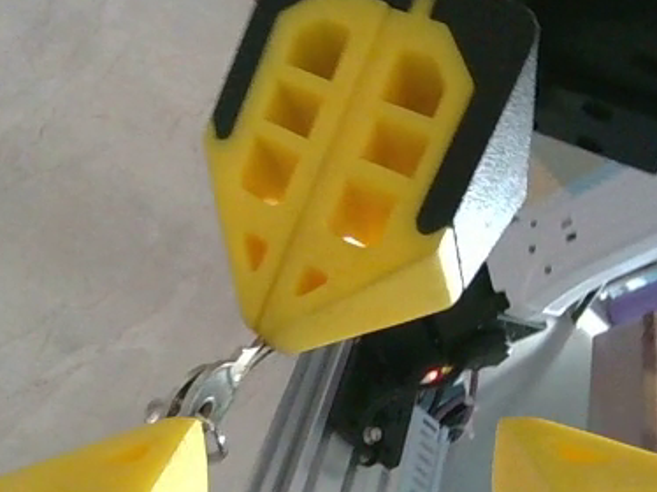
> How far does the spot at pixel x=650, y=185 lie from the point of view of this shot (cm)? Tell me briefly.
Approximately 41 centimeters.
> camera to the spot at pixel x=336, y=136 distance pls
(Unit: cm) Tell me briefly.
About 12 centimeters from the camera.
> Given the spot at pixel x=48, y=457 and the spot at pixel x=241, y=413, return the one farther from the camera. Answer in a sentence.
That's the spot at pixel x=241, y=413.
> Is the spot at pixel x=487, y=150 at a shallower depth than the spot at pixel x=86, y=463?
no
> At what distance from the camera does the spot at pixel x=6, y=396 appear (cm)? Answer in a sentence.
Its depth is about 38 centimeters.
